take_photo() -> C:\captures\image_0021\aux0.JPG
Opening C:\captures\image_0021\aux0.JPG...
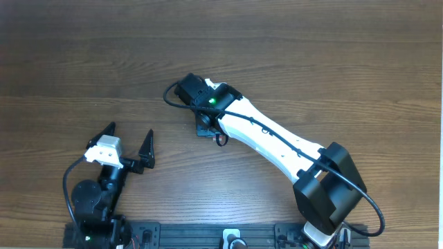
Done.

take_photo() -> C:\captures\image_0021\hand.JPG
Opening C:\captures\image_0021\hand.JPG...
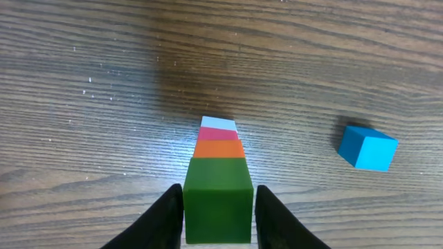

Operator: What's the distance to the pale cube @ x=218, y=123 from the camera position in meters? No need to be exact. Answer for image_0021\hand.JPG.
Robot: about 0.17 m
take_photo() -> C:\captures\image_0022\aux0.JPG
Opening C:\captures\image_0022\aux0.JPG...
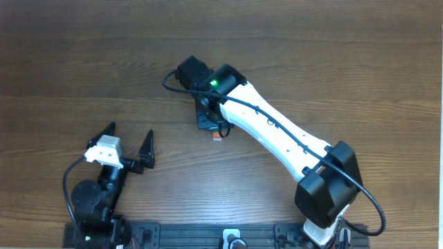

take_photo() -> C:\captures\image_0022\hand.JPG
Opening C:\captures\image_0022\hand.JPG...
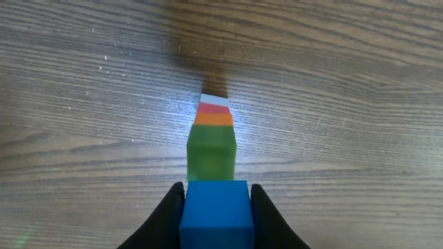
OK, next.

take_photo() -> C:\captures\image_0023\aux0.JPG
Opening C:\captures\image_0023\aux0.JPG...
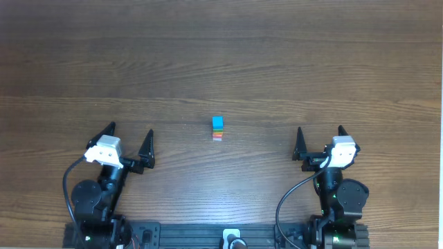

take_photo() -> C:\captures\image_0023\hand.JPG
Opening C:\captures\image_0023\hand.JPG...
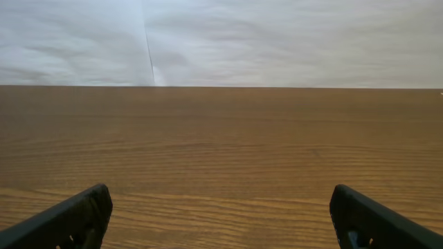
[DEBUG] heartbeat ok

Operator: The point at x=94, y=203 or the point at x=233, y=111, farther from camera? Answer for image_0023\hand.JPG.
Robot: the point at x=233, y=111
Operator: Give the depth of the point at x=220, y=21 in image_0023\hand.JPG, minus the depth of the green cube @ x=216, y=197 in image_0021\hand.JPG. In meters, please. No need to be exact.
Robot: 0.45 m
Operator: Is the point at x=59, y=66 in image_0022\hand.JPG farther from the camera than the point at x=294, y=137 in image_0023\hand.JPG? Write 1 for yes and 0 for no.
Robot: 0
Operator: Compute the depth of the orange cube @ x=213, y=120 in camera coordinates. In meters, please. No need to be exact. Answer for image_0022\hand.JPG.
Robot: about 0.15 m
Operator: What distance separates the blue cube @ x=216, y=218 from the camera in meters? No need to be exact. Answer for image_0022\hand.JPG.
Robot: about 0.07 m
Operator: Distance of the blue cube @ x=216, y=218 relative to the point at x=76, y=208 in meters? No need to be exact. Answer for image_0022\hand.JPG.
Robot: about 0.25 m
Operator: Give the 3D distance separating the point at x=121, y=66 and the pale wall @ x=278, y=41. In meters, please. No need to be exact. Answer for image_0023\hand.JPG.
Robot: about 0.42 m
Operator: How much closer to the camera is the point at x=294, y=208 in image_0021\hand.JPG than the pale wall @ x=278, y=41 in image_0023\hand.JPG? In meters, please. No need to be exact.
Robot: 0.34 m
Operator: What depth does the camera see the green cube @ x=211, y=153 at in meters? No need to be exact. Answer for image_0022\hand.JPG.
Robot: about 0.12 m
